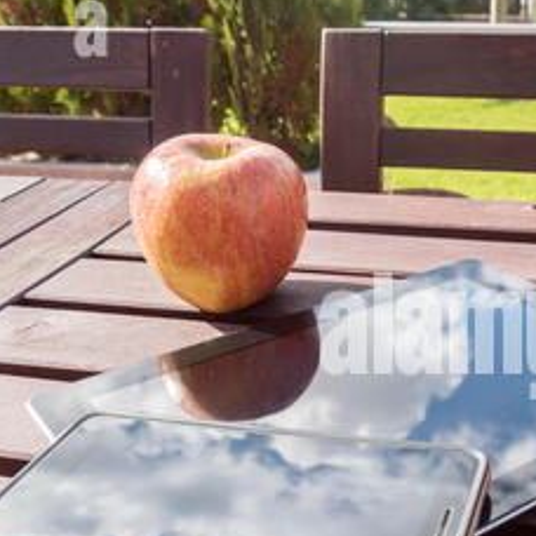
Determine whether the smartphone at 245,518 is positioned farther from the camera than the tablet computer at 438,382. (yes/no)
No
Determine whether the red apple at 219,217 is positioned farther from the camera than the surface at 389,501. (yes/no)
Yes
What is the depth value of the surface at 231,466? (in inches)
17.7 in
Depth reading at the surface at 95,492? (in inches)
17.3 in
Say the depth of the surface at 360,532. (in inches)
16.8 in
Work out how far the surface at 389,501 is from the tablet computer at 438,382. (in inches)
3.3 in
